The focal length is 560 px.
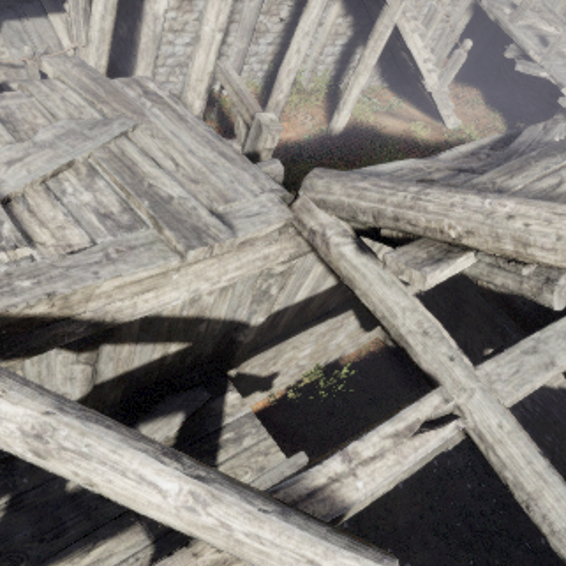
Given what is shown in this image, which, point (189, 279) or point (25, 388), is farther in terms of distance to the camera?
point (189, 279)

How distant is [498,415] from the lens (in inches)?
188

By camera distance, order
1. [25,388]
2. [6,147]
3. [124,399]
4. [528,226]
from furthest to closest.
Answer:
[124,399] → [6,147] → [528,226] → [25,388]

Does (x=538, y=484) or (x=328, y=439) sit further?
(x=328, y=439)

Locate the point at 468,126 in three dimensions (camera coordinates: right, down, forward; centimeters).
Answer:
(590, -485, 1995)

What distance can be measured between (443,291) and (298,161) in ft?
20.4

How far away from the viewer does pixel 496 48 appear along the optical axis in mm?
21564

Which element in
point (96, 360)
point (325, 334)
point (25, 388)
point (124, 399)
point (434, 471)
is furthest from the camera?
point (434, 471)

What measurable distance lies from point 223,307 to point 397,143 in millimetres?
10920

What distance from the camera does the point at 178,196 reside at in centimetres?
514

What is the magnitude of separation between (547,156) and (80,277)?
4.92m

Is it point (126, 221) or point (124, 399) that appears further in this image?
point (124, 399)

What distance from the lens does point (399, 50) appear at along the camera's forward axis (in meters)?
18.9

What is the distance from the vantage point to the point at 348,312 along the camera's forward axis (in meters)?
9.68

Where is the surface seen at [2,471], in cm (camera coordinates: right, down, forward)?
(-318, 213, 592)

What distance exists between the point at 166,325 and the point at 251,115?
11.8ft

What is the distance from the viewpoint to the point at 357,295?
549cm

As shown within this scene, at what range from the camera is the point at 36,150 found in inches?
203

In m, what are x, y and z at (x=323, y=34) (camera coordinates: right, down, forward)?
(1.01, -6.56, 16.95)

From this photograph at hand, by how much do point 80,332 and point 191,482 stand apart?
81.3 inches

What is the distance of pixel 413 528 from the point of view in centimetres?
990

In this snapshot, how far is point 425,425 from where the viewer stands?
15.0 ft

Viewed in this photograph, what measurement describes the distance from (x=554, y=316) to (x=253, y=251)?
3491 millimetres
